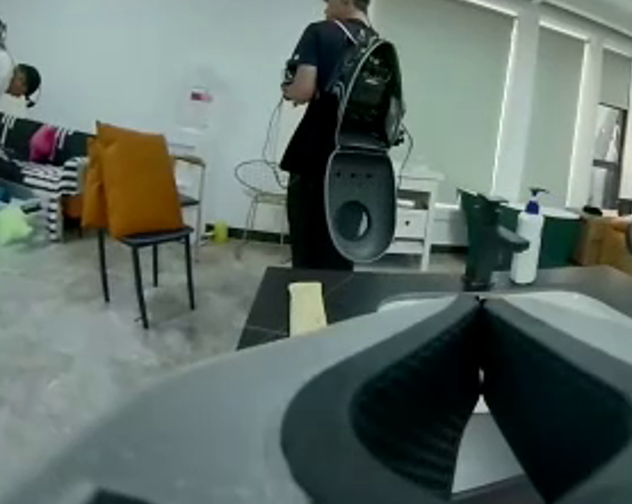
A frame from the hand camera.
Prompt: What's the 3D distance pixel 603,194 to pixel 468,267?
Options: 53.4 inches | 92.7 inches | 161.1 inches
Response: 161.1 inches

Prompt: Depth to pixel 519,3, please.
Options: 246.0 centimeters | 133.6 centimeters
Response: 246.0 centimeters

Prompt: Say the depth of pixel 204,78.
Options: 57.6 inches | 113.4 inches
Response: 113.4 inches

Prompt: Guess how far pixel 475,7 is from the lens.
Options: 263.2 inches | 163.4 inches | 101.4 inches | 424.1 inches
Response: 101.4 inches

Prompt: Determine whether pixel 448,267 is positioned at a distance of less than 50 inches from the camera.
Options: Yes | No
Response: No

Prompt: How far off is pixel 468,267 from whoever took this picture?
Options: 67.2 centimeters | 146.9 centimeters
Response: 67.2 centimeters

